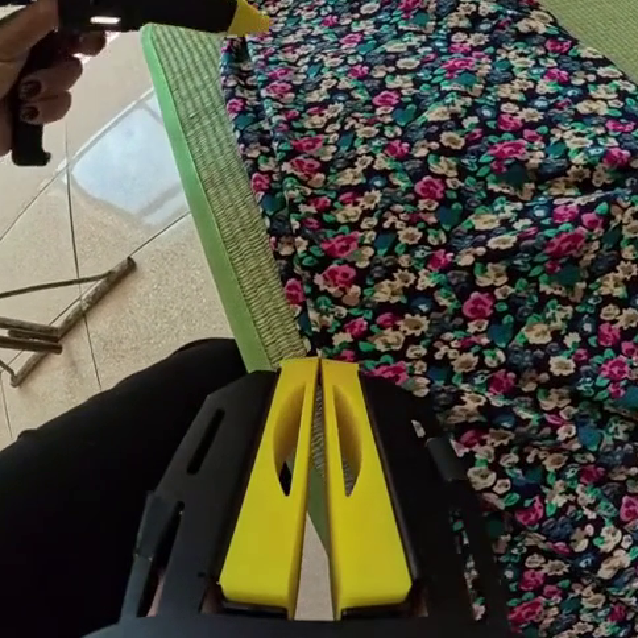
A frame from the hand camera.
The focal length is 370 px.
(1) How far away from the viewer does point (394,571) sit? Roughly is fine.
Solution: approximately 6cm
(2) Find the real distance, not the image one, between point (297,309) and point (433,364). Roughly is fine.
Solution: approximately 8cm
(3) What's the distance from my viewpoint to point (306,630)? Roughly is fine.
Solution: approximately 4cm
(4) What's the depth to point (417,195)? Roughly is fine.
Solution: approximately 21cm
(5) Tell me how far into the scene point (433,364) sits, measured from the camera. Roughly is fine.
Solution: approximately 19cm
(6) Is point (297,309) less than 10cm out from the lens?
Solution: no
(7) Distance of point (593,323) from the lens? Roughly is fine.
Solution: approximately 17cm
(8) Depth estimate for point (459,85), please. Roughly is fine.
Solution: approximately 21cm
